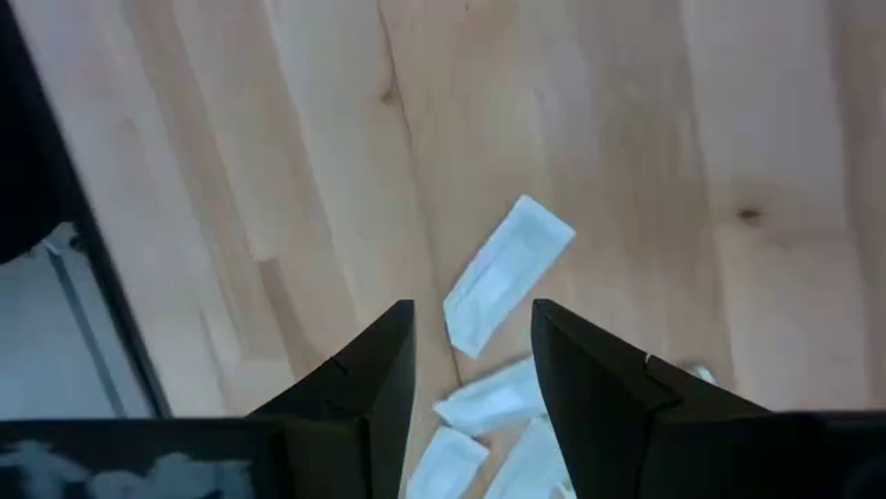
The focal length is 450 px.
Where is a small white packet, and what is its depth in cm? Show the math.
Pixel: (521, 250)
Endpoints: (475, 258), (523, 295)
Size in pixels = √((523 − 475)² + (295 − 258)²) = 61 px
Actual size ≈ 2.1 cm
Depth = focal length × actual size / size in pixels = 450 × 2.1 / 61 = 15.5 cm
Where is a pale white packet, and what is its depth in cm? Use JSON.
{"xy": [453, 456], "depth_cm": 18.7}
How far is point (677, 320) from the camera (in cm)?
14.2
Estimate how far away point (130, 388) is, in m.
0.259
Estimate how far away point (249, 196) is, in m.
0.191
